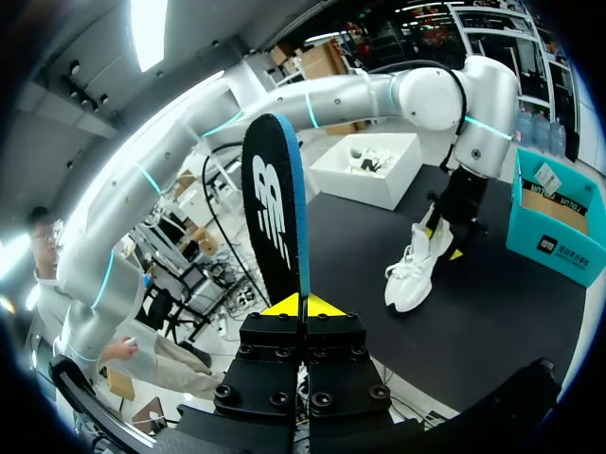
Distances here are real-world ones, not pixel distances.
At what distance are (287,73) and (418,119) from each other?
531.0 centimetres

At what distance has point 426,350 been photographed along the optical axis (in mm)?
309

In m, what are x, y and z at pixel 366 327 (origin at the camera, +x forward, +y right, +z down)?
(0.424, 0.151, 0.255)

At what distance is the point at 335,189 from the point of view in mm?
819

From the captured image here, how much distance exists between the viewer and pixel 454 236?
45.2cm

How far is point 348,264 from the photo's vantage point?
587 millimetres

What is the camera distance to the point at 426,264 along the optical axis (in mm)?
371

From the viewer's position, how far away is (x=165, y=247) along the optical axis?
5.431 feet

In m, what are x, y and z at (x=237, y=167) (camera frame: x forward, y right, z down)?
(2.176, -0.781, -0.639)

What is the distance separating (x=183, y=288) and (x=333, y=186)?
6.133 feet

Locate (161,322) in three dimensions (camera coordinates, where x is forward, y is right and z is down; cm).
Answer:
(154.3, -153.0, 106.0)

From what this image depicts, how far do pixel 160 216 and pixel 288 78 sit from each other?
4.179 metres

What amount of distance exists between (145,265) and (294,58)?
449.6cm

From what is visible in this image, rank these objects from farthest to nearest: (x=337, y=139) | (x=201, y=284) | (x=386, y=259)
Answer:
(x=337, y=139) → (x=201, y=284) → (x=386, y=259)

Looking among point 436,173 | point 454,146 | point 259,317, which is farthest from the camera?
point 436,173

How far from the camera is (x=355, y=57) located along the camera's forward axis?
2.396 meters

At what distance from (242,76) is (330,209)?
485.5cm

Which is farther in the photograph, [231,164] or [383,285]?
[231,164]

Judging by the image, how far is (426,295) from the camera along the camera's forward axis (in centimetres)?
39.2

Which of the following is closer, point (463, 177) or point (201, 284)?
point (463, 177)

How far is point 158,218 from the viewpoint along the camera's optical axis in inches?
135.06

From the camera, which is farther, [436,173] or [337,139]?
[337,139]

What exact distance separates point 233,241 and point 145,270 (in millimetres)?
1321
